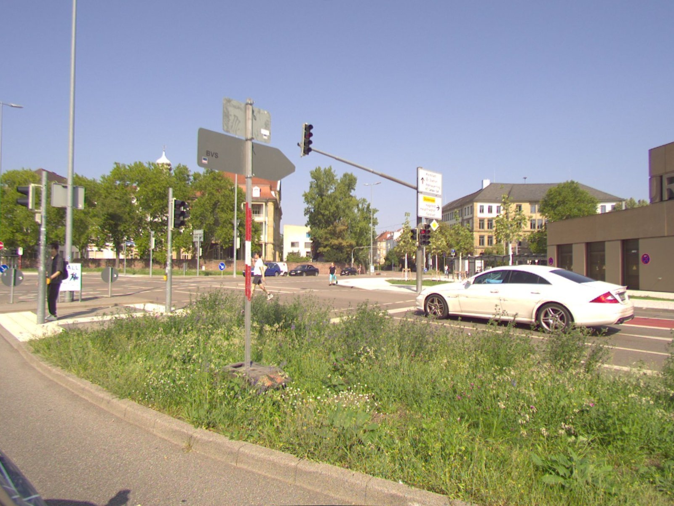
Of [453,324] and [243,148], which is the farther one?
[453,324]

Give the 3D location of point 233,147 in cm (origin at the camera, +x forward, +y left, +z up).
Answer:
(406, 101, 99)

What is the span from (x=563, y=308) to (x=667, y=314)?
20.4 ft

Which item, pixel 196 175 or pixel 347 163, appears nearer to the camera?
pixel 347 163

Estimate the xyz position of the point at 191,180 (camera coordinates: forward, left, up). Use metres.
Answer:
(75.39, 26.29, 12.72)

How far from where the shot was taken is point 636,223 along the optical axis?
23755mm

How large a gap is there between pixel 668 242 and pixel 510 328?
1813 centimetres

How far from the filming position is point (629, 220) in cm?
2426

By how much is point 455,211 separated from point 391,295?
14.9 metres

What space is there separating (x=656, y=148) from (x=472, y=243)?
12.2m

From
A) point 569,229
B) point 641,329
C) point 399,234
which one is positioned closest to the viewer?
point 641,329

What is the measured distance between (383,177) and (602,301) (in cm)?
1208

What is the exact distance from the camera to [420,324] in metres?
10.1

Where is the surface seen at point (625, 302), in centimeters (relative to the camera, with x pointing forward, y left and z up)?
(819, -556, -94)

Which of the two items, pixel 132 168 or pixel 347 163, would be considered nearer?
pixel 347 163

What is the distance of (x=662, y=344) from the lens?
7.73 m

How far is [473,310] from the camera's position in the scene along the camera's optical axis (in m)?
10.1

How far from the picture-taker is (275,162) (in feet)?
14.5

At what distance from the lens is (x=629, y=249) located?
24.5 meters

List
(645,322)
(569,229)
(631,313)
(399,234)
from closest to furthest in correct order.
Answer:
(631,313) → (645,322) → (569,229) → (399,234)

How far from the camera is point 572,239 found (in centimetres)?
2907

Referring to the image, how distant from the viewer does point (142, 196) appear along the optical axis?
68.4 metres

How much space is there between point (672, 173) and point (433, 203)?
1220 centimetres
